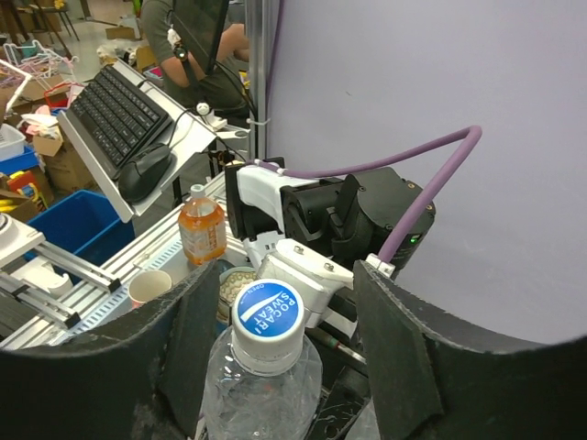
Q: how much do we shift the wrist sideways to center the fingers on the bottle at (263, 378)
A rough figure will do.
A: Left 1 centimetre
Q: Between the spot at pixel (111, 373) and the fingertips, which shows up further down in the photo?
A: The spot at pixel (111, 373)
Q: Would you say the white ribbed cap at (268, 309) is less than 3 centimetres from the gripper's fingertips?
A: Yes
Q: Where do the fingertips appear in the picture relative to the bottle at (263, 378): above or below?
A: Above
